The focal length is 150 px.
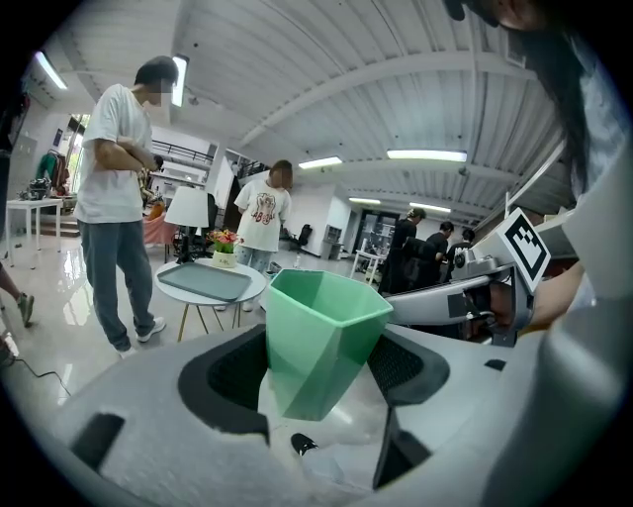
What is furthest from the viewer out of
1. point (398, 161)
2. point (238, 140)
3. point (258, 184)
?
point (238, 140)

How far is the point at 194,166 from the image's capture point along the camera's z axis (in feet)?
8.61

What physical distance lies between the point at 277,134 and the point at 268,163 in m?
1.71

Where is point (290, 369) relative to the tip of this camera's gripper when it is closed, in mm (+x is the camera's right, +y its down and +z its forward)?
(-21, 5, -47)

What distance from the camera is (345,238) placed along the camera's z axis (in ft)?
19.23

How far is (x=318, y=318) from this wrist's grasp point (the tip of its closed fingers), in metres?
0.07

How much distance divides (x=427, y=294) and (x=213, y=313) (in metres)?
1.60

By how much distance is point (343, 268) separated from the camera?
449.6cm

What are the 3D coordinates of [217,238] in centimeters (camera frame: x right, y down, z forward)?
(-49.3, -7.4, 65.9)

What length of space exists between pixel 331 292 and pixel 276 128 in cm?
357.8

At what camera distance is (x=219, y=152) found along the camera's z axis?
9.357 ft

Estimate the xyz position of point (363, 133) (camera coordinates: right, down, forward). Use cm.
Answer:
(81.5, -209.9, 214.2)

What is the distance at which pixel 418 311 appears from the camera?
0.11m

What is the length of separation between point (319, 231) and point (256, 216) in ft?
13.42

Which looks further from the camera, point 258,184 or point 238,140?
point 238,140

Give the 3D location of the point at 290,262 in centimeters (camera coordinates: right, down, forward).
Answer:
(-68.9, 25.7, 382.7)

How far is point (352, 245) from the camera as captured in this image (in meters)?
5.80

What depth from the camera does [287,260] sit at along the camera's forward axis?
3933mm

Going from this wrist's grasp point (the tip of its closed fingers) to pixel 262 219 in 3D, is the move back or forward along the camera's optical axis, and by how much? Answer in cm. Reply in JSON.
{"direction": "forward", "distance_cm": 109.8}

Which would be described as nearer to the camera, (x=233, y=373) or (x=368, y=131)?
(x=233, y=373)

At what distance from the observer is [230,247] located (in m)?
0.72

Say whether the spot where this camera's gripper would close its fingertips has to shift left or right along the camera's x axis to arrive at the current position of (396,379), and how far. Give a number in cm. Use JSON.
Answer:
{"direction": "right", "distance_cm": 3.1}

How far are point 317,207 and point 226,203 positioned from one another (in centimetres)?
301.7

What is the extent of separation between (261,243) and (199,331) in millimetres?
896

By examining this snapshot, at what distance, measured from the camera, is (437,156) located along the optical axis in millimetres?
1585

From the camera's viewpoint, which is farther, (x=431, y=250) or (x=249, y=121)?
(x=249, y=121)

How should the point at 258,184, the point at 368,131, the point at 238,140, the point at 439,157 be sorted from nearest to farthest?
the point at 258,184, the point at 439,157, the point at 368,131, the point at 238,140
